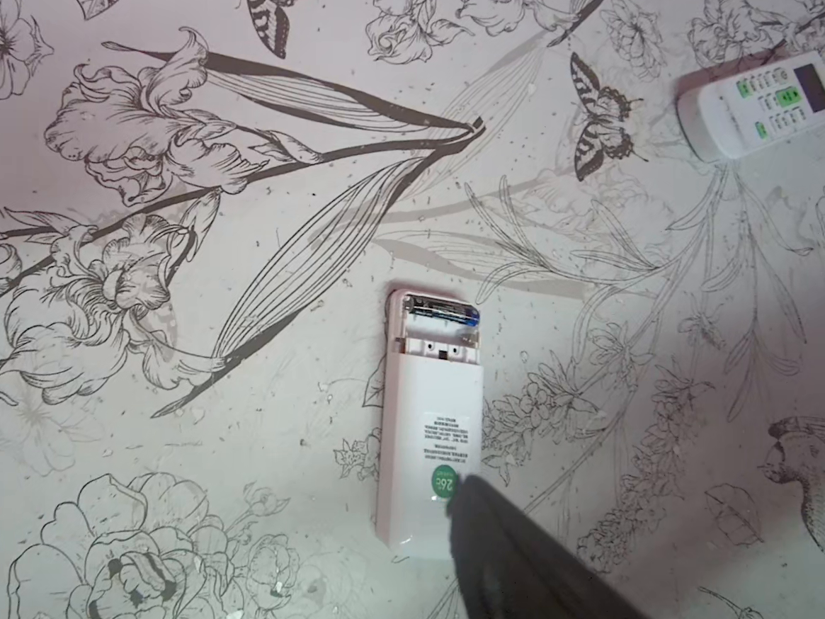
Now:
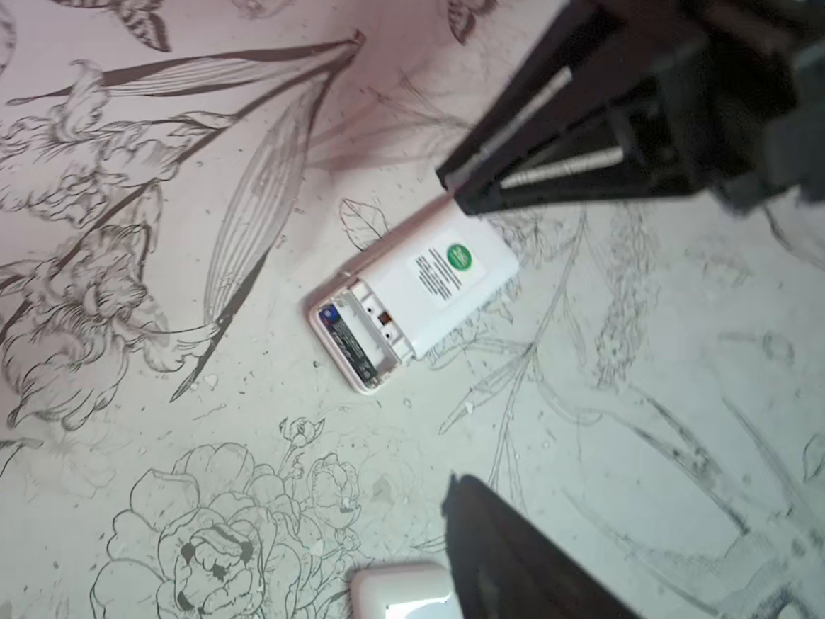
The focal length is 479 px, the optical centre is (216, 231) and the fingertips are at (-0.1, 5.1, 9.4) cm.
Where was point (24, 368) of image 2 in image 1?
[25, 323]
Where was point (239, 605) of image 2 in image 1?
out of view
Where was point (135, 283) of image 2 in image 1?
[161, 285]
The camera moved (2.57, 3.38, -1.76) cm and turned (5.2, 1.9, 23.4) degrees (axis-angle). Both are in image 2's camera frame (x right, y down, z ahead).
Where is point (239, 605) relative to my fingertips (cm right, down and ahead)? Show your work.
Match in image 1: out of view, so can't triangulate
Depth: about 22.8 cm
Right of the camera: about 1.1 cm
Down from the camera: about 16.7 cm
Offset = (right, down, depth) - fingertips = (1.1, 16.7, 22.8) - (-0.1, 5.1, 9.4) = (1.2, 11.6, 13.4) cm
Between the fingers? no
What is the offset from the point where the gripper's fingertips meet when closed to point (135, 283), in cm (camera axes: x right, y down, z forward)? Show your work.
Match in image 1: (161, 285)
Lens distortion: small
Without the rotation = (161, 285) rotated by (-5.2, -1.9, -23.4) degrees = (180, 350)
Disparity in y = 350 - 283 = 67 px
Pixels from centre = 350 - 231 = 119 px
Depth = (focal length * move down - pixels from centre * move ahead) / disparity = (479 * 3.38 - 119 * (-1.76)) / 67 = (1619.02 - (-209.44)) / 67 = 1828.46 / 67 = 27.3 cm
Right of the camera: about -4.6 cm
Down from the camera: about 2.8 cm
Offset = (right, down, depth) - fingertips = (-4.6, 2.8, 27.3) - (-0.1, 5.1, 9.4) = (-4.5, -2.3, 17.9) cm
Between the fingers? no
